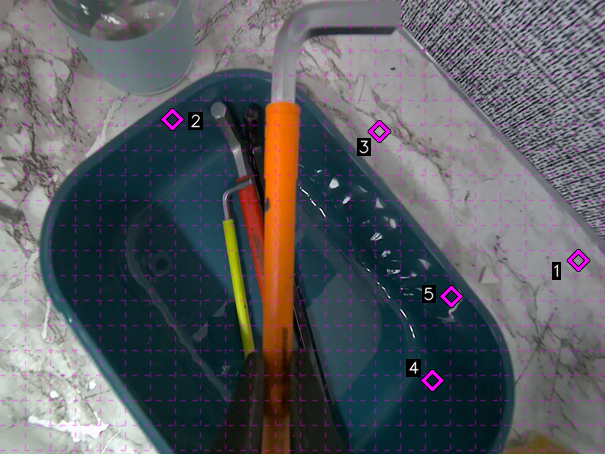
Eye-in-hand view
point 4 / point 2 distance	23.4 cm.
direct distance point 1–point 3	21.6 cm.
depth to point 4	19.3 cm.
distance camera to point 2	14.4 cm.
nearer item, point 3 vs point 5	Point 5.
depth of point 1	26.8 cm.
